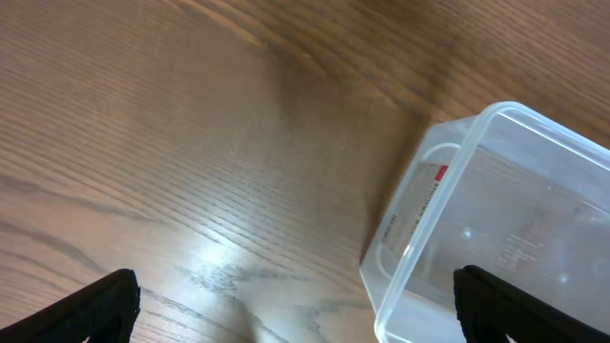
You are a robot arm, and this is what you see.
left or right from the fingertips to the container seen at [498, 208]:
Right.
remaining stroke from the jaw tips to the container:
19.1 cm.
